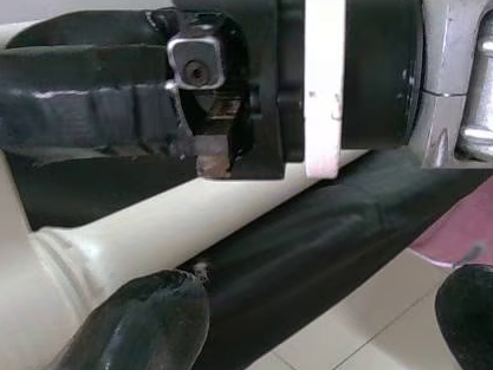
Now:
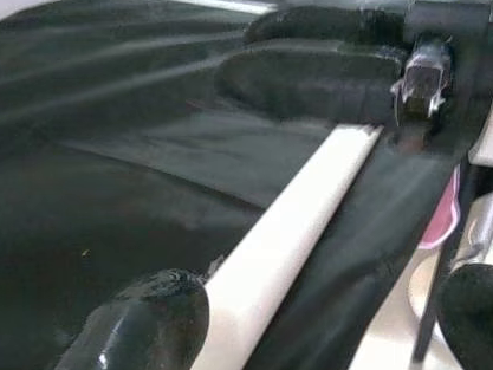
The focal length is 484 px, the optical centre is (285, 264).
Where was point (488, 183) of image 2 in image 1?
out of view
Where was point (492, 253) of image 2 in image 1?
out of view
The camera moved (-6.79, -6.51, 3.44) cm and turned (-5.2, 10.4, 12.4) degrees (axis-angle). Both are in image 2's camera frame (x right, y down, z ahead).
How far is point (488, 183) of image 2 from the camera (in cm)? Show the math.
In image 1: out of view, so can't triangulate
Depth ~ 69.6 cm
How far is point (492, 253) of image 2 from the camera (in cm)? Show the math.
In image 1: out of view, so can't triangulate
Depth ~ 114.2 cm
